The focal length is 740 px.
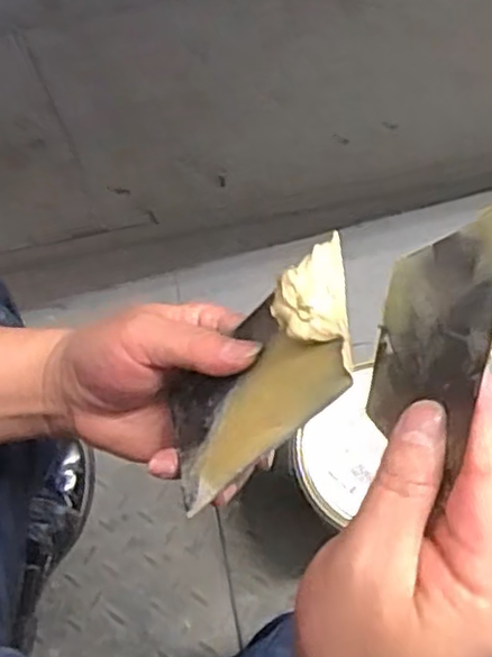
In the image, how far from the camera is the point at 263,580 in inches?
29.97

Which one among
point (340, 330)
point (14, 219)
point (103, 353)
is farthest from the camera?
point (14, 219)

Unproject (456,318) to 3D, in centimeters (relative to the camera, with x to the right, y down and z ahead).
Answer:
(7.0, -0.3, 24.7)

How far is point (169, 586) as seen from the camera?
30.41 inches

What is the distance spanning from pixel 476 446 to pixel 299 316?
0.309 feet

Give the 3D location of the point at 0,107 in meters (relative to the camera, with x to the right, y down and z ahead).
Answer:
(-0.192, -0.173, 0.580)

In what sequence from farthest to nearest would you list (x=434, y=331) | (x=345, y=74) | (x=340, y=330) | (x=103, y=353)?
(x=345, y=74) → (x=103, y=353) → (x=340, y=330) → (x=434, y=331)

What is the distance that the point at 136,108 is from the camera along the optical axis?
0.62 m

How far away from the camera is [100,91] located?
1.928 feet

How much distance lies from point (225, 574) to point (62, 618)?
0.565 ft

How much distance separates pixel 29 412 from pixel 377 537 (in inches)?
8.32

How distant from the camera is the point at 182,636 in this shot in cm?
76.2

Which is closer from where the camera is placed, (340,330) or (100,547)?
(340,330)

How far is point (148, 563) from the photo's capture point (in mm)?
786

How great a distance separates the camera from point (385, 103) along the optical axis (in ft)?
2.25

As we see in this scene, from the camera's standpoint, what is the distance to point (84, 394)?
14.36 inches

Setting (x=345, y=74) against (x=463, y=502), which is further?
(x=345, y=74)

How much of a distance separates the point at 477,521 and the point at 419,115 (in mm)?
566

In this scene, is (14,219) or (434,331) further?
(14,219)

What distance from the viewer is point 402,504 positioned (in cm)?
24.2

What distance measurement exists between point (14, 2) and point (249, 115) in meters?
0.27

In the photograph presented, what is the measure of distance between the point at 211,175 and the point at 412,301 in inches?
19.41

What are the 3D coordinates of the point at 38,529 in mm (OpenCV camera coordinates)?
(-212, 205, 770)
